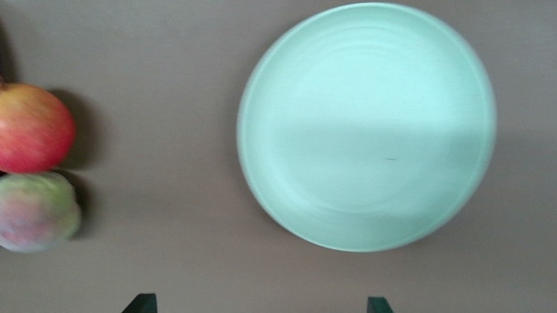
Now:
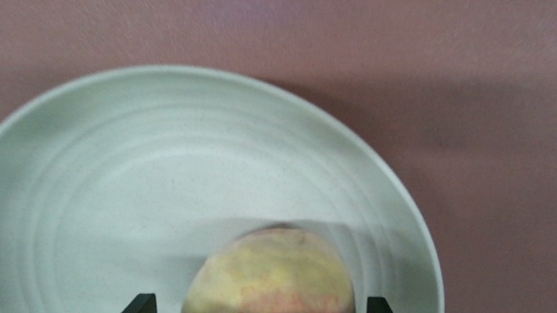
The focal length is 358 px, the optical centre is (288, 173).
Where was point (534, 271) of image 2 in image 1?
[529, 124]
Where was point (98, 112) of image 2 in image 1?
[329, 24]
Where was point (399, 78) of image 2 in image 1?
[469, 18]
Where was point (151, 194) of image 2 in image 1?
[340, 73]
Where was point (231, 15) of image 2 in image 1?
out of view
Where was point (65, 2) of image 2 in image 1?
out of view
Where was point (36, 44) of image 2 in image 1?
out of view
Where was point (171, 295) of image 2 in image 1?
[340, 132]
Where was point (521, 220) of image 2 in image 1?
[524, 95]
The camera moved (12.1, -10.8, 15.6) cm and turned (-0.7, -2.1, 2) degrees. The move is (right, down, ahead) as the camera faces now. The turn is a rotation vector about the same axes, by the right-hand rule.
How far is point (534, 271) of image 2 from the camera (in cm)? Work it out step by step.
In image 1: (529, 124)
Lens distortion: small
With the camera's turn undone = (529, 124) rotated by (0.7, 2.1, -2) degrees = (547, 109)
Disparity in y = 109 - 271 = -162 px
Pixels from centre = 109 - 173 = -64 px
Depth = (focal length * move down - pixels from centre * move ahead) / disparity = (358 * (-10.8) - (-64) * 15.6) / (-162) = (-3866.4 - (-998.4)) / (-162) = -2868 / (-162) = 17.7 cm
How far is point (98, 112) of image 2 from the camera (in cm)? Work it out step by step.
In image 1: (329, 24)
Lens distortion: small
With the camera's turn undone = (329, 24) rotated by (0.7, 2.1, -2) degrees = (337, 17)
Disparity in x = 337 - 98 = 239 px
Pixels from centre = 337 - 288 = 49 px
Depth = (focal length * move right - pixels from centre * move ahead) / disparity = (358 * 12.1 - 49 * 15.6) / 239 = (4331.8 - 764.4) / 239 = 3567.4 / 239 = 14.9 cm
